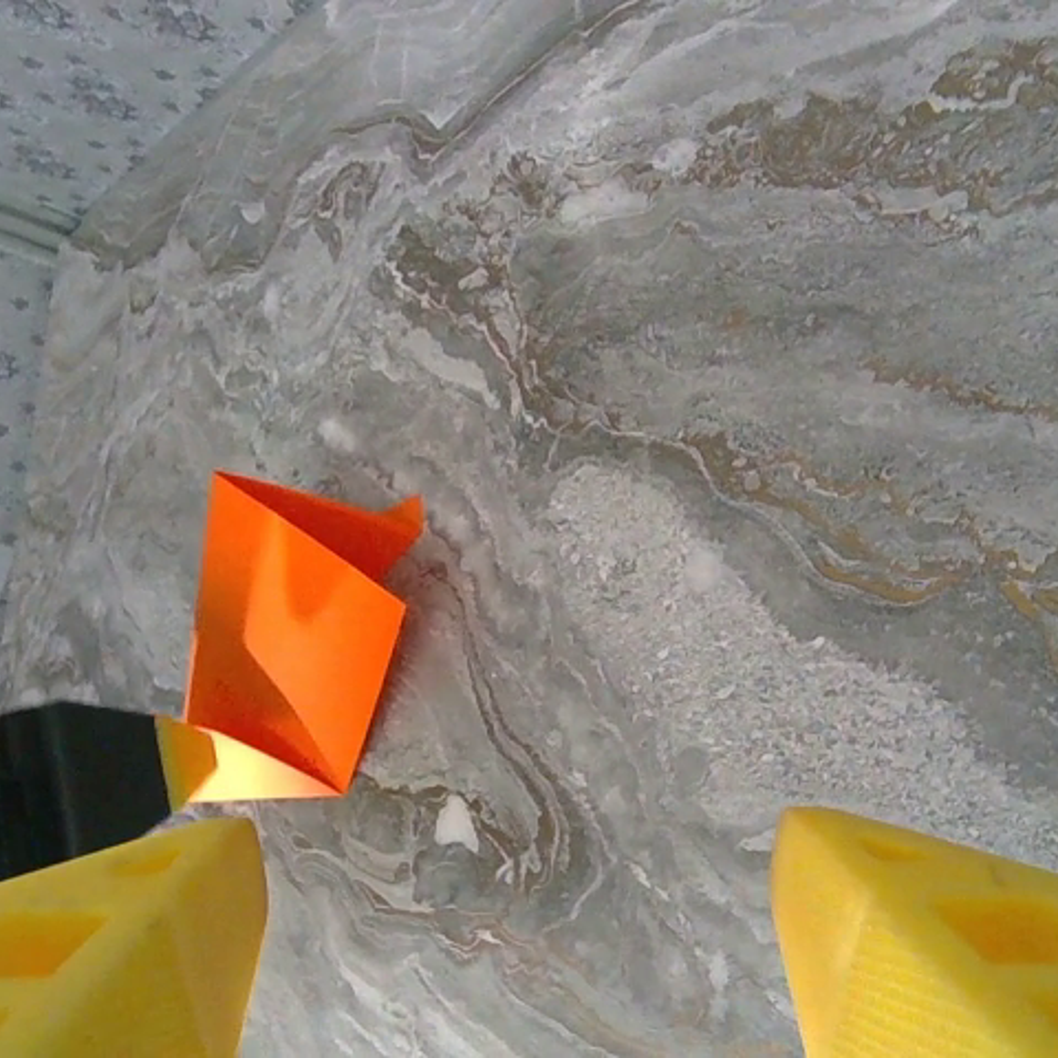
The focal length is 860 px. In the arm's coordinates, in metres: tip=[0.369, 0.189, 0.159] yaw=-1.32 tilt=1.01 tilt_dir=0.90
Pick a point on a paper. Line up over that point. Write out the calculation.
Paper: pixel (292, 631)
Going straight down, the gripper lands at: (961, 815)
Gap right in the image ≈ -0.217 m
Gap up in the image ≈ 0.068 m
Image right, in the arm's axes = (cos(yaw), sin(yaw)) = (cos(-1.32), sin(-1.32)) = (0.248, -0.969)
Image up, in the arm's axes = (-sin(yaw), cos(yaw)) = (0.969, 0.248)
Move = gap right · image right + gap up · image up = -0.217 · (0.248, -0.969) + 0.068 · (0.969, 0.248) = (0.012, 0.227) m
Goal = tip + move = (0.369, 0.189) + (0.012, 0.227) = (0.381, 0.416) m
Length of the move = √(0.012² + 0.227²) = 0.227 m
Lined up before the move (within 0.02 m)? 0.227 ≥ 0.02, so no
